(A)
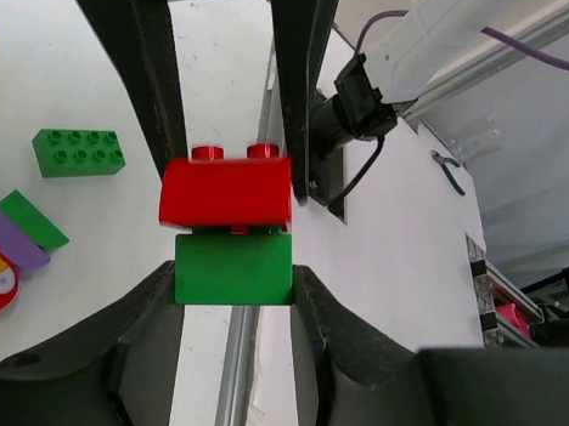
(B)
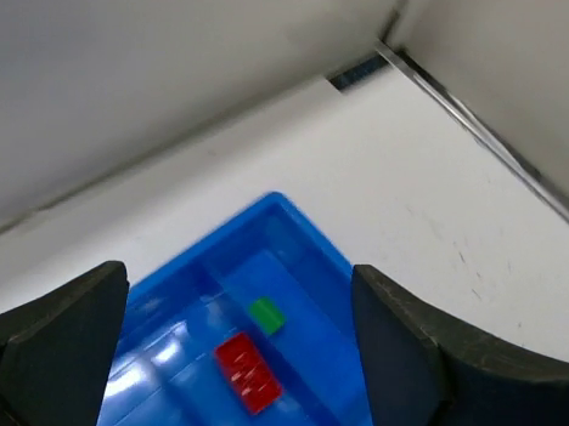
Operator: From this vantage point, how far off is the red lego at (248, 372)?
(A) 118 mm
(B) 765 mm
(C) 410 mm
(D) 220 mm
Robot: (C)
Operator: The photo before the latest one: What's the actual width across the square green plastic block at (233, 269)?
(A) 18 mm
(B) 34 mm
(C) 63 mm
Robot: (A)
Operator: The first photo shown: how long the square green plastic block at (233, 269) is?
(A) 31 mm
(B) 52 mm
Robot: (A)
